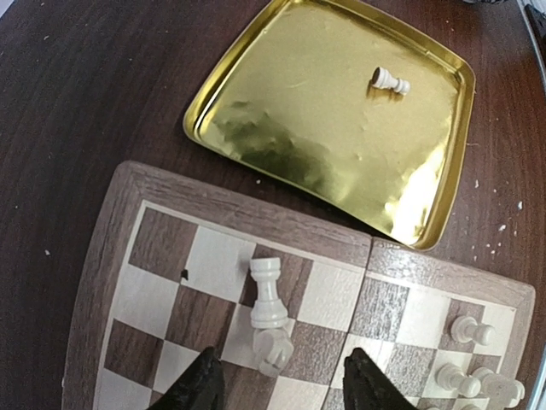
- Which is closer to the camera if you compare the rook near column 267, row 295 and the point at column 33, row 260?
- The rook near column 267, row 295 sits closer.
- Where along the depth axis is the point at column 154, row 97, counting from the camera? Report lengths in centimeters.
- The point at column 154, row 97 sits about 18.0 cm away.
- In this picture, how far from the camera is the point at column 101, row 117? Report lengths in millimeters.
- That's 176 mm.
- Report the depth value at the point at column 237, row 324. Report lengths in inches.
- The camera is 5.2 in from the point at column 237, row 324.
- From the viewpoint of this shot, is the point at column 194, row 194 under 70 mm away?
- nope
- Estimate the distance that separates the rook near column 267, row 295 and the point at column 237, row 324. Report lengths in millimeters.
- Best guess: 23 mm.
